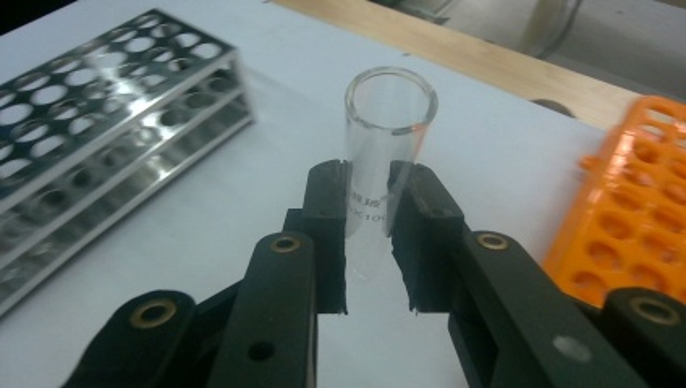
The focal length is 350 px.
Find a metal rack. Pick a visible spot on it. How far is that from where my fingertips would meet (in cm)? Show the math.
Where the fingertips would meet: at (370, 214), depth ≈ 11.2 cm
Metal rack: at (120, 110), depth ≈ 22.1 cm
Forward = object depth - fingertip depth = 22.1 - 11.2 = 10.9 cm
Right of the fingertips ≈ -14.9 cm
Down from the fingertips ≈ -5.9 cm
Straight-line distance = √(forward² + right² + down²) = √(10.9² + (-14.9)² + (-5.9)²) = 19.4 cm
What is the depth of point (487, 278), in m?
0.063
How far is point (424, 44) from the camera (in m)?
0.412
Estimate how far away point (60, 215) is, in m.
0.216
